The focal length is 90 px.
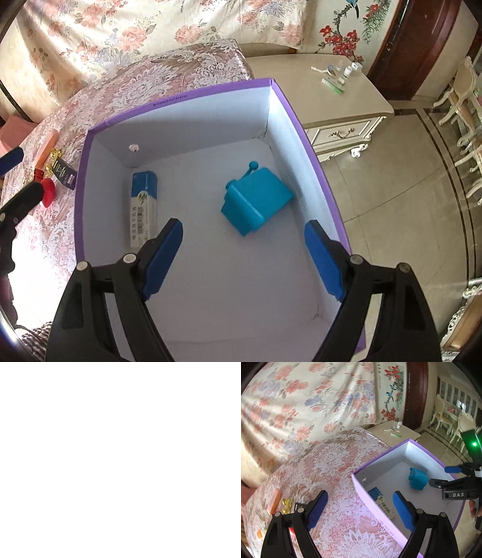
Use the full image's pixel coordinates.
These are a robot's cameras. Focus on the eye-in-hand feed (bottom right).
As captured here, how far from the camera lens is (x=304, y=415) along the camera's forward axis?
0.499 m

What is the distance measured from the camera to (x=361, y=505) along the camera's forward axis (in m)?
0.276

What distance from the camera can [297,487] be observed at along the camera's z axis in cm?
33.5

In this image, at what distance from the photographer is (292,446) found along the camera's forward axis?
587 millimetres

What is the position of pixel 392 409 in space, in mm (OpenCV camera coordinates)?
(440, -761, 1032)

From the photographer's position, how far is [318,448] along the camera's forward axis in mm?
486

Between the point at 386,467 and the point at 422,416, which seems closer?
the point at 386,467

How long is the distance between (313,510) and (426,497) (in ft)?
1.138

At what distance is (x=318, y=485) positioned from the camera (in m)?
0.335

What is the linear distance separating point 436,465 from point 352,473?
27.3 centimetres

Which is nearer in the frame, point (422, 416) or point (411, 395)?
point (411, 395)

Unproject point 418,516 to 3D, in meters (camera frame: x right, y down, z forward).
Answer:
(0.052, 0.045, 0.062)

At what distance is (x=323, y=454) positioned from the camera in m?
0.444

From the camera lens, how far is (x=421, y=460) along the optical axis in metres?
0.288

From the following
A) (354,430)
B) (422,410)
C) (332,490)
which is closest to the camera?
(332,490)

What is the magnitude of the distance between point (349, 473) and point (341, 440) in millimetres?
233

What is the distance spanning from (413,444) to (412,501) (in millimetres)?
199
